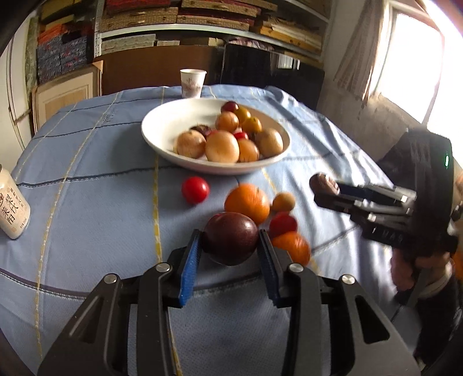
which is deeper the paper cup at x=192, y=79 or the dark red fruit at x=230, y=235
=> the paper cup
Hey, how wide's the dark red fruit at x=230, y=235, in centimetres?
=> 3.6 cm
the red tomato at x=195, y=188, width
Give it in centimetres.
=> 2.9 cm
